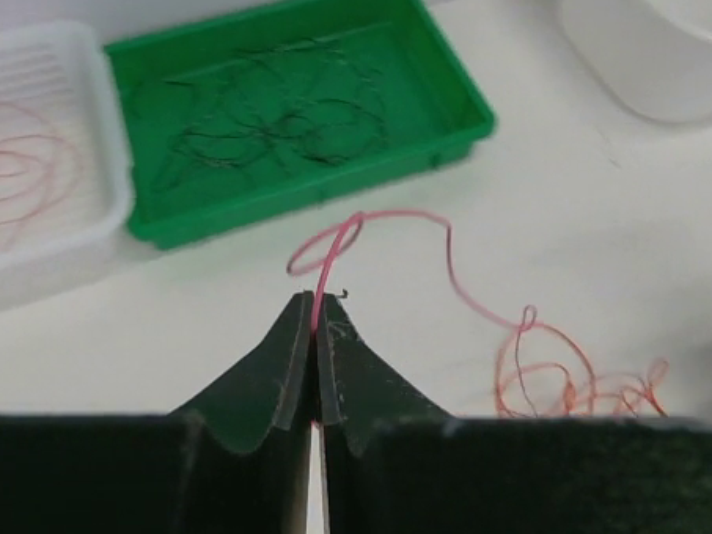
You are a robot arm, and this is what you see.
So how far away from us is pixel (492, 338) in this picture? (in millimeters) 581
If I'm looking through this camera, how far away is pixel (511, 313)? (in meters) 0.594
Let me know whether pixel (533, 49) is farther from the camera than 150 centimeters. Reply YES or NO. NO
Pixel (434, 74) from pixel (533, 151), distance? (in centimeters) 14.0
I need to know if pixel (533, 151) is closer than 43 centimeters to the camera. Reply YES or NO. NO
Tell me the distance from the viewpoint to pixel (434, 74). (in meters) 0.695
